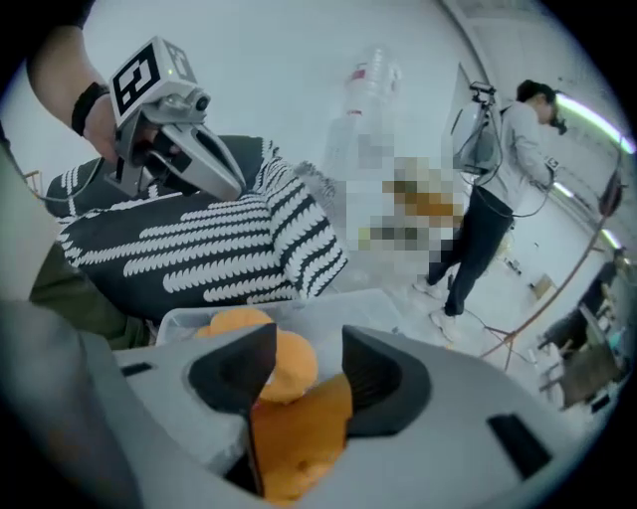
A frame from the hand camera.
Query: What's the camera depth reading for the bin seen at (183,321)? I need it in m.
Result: 0.285 metres.
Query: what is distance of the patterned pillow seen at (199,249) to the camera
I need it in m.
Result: Estimated at 0.323 metres.
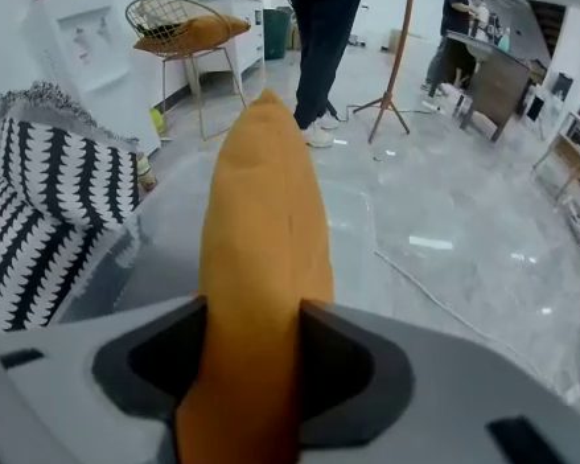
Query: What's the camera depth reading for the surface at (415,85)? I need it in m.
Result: 1.996 metres.
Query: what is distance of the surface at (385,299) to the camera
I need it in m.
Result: Estimated at 0.578 metres.
